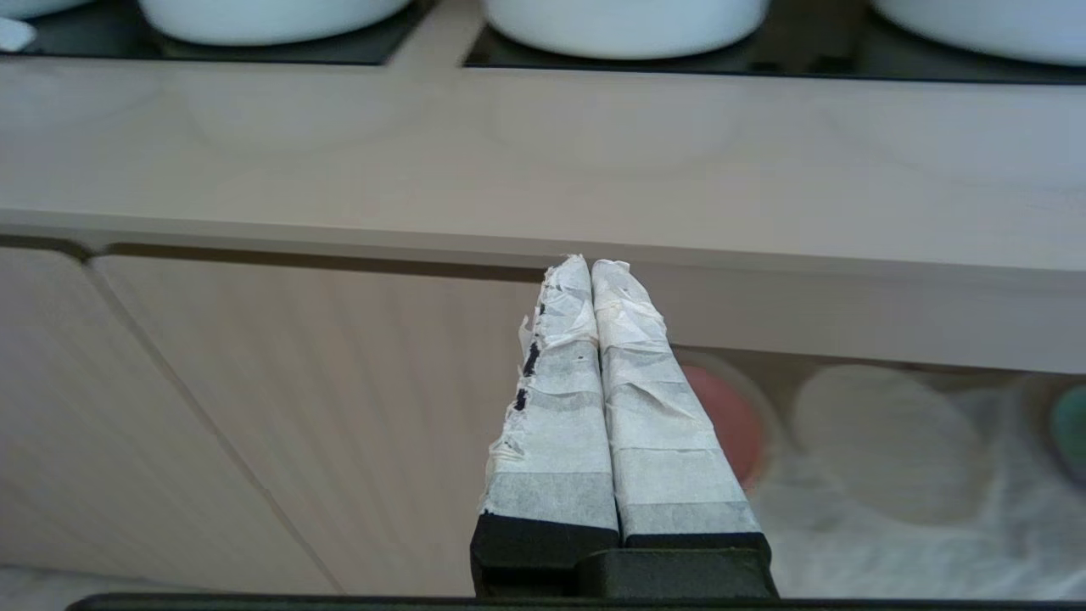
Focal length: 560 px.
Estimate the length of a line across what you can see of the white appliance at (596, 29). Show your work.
Physical span ≈ 27.9 cm
Edge pixels: (496, 29), (755, 29)
Span in pixels = 755 - 496 = 259 px
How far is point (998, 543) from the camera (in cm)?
66.6
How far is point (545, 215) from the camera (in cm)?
38.5
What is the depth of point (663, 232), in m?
0.370
